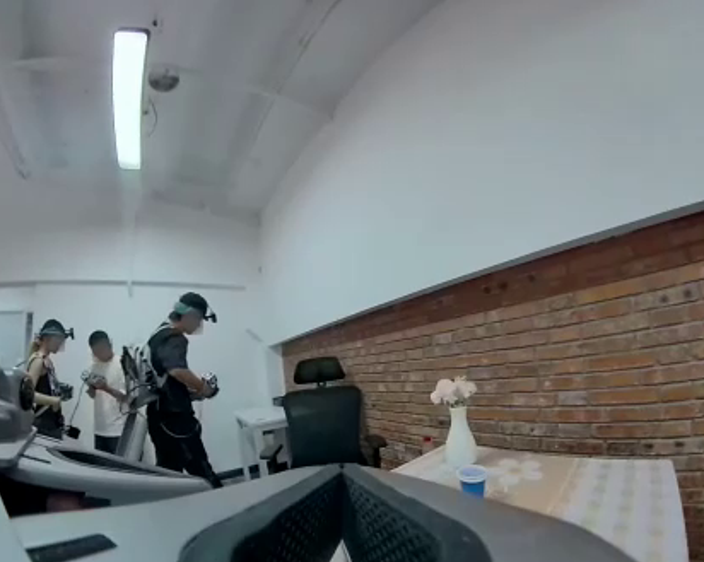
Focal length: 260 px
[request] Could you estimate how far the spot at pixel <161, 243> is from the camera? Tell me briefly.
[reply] It's 8.3 feet away.
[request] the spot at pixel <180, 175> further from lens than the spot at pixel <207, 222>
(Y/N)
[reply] N.
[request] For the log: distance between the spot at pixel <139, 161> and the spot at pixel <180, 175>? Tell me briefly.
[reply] Around 2.5 feet.
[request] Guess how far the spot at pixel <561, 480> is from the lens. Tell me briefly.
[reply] It's roughly 1.4 feet from the lens.
